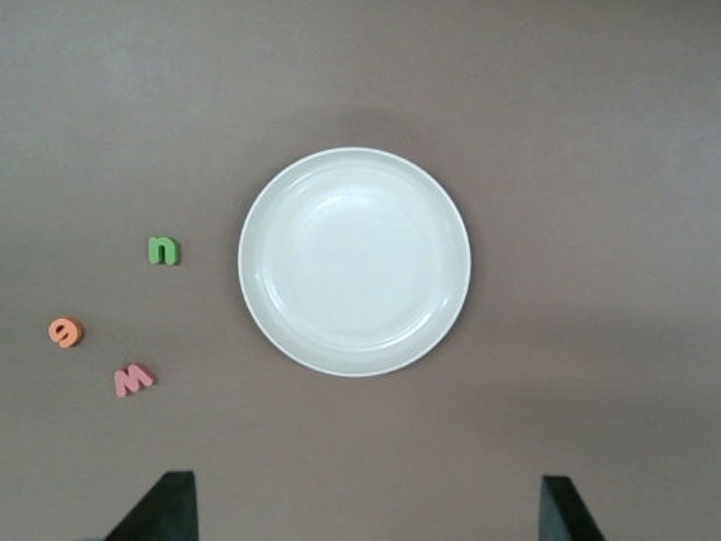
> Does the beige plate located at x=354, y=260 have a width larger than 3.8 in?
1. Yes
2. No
1. Yes
